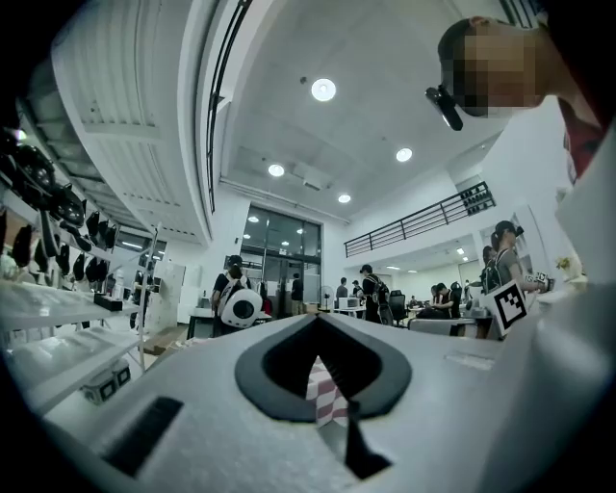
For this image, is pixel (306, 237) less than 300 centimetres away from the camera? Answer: Nope.
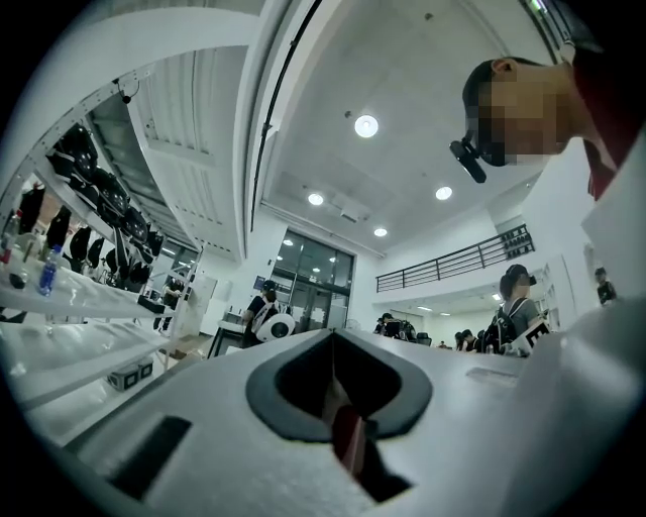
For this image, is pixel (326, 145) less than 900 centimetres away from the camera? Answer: Yep.
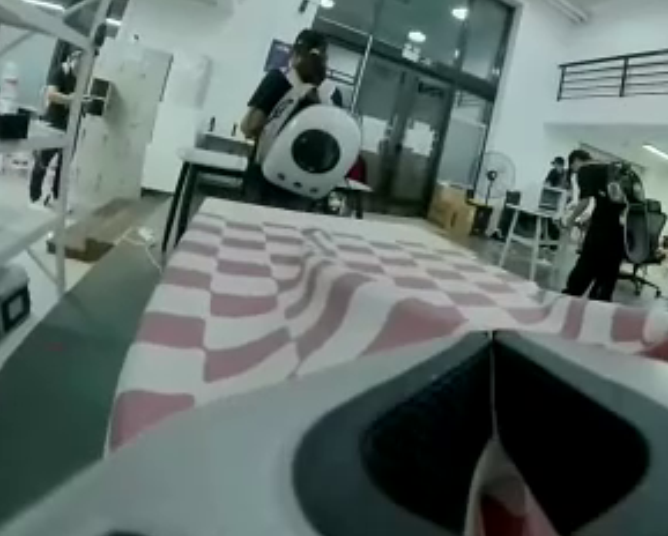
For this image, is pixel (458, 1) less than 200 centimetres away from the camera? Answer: Nope.
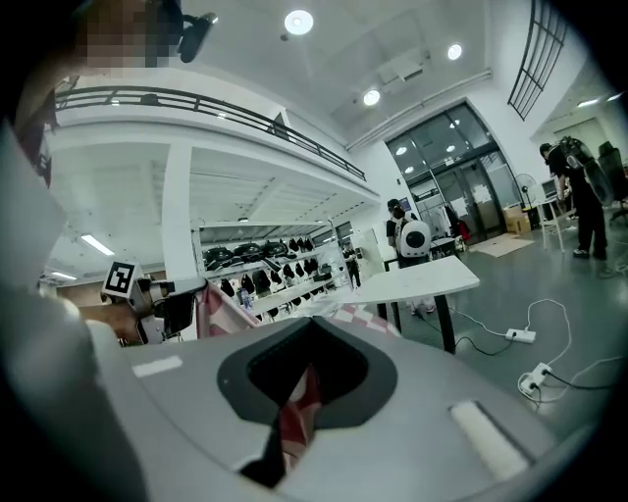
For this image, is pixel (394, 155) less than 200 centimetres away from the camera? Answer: Nope.
